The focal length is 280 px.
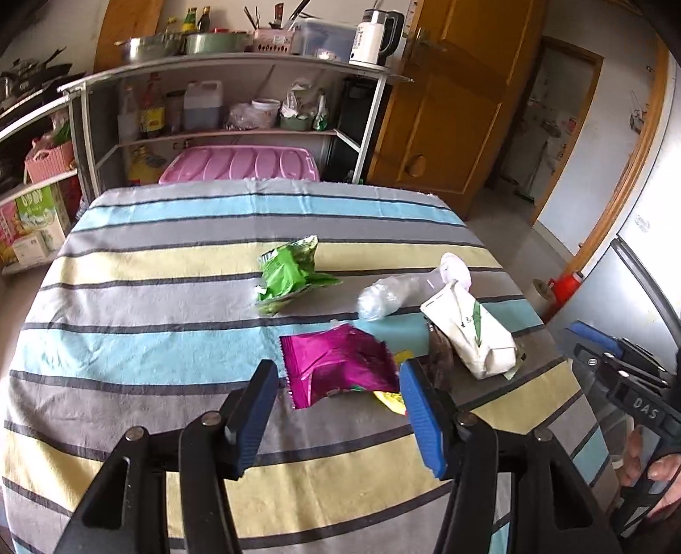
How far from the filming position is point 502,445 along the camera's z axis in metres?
0.06

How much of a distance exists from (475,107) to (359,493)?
147.9 centimetres

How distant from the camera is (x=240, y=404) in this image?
0.08 m

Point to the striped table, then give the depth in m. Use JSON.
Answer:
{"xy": [140, 263], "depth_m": 0.215}

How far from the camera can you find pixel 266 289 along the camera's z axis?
0.680ft

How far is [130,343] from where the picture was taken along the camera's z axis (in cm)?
15.7

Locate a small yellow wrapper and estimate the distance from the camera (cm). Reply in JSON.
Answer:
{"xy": [392, 400], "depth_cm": 16.1}

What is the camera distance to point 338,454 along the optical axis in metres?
0.14

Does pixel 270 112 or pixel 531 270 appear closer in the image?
pixel 270 112

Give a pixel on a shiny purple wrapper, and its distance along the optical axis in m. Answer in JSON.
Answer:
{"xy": [337, 366], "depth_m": 0.151}

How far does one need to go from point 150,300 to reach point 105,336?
5.2 cm

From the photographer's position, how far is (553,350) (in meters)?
0.25

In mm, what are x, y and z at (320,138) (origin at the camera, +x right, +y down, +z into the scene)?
(-90, -645, 1164)

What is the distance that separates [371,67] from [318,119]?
0.41m

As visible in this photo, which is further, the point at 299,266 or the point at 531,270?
the point at 531,270

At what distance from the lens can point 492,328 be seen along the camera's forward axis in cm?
19.6

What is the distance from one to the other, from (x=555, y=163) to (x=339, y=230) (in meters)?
3.71

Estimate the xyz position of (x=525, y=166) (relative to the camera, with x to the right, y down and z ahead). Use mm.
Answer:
(2267, -1396, 2636)

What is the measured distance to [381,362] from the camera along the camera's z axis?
15.9 centimetres

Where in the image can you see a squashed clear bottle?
(386, 295)

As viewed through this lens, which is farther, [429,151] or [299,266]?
[429,151]

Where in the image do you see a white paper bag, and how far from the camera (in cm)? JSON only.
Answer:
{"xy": [468, 330], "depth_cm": 20.6}

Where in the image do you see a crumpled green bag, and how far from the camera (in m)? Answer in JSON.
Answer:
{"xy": [288, 274], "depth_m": 0.200}
